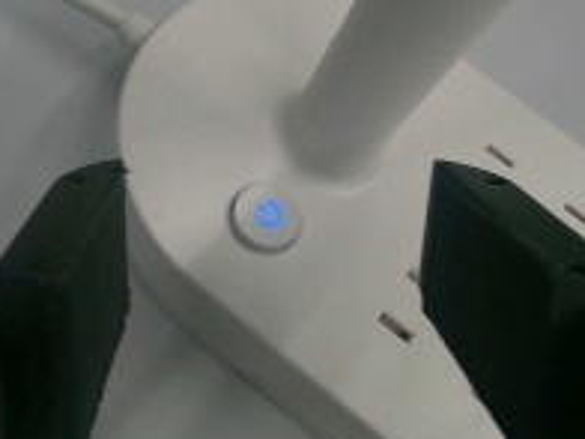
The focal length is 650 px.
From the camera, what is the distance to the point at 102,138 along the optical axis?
17.2 centimetres

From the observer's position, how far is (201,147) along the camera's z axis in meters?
0.146

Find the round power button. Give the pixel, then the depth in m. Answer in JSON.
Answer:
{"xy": [267, 216], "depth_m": 0.142}

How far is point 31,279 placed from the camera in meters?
0.066

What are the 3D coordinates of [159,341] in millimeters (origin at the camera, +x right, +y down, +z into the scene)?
(-33, 30, 157)

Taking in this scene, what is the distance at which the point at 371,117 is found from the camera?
0.438ft

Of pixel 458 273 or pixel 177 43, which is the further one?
pixel 177 43

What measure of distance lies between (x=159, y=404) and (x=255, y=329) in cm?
3.5

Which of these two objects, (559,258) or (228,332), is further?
(228,332)

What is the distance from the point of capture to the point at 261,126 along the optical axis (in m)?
0.153

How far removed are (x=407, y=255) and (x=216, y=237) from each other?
0.044 meters

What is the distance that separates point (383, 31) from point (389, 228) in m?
0.053

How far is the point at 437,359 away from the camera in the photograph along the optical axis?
14.4 centimetres

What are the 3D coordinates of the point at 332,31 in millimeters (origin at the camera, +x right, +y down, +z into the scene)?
(10, -50, 172)

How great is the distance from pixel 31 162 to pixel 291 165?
0.069 meters

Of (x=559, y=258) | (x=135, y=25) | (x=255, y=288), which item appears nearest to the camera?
(x=559, y=258)

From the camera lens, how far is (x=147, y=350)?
155 millimetres

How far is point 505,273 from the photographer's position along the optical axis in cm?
8.3
